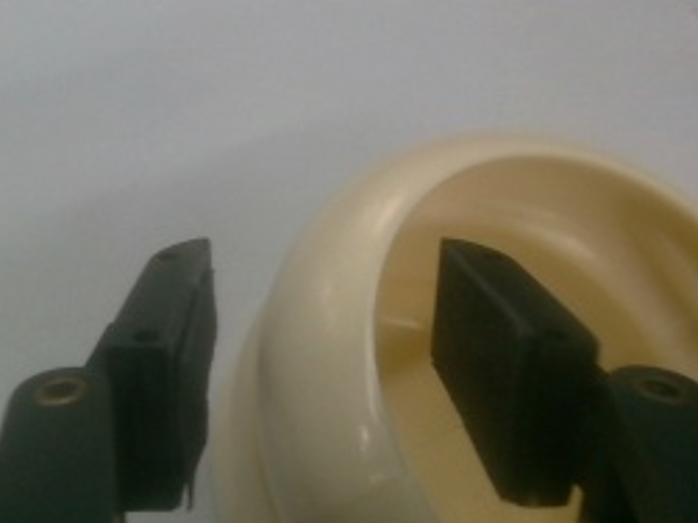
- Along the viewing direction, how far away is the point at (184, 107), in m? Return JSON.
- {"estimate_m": 0.214}
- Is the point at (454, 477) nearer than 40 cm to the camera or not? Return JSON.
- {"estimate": true}
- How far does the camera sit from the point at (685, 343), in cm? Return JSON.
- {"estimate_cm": 13.4}
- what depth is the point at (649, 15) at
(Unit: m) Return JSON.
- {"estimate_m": 0.322}
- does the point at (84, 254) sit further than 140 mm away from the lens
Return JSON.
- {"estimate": true}
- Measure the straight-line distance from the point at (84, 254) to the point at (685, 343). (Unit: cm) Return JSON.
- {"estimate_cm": 15.8}
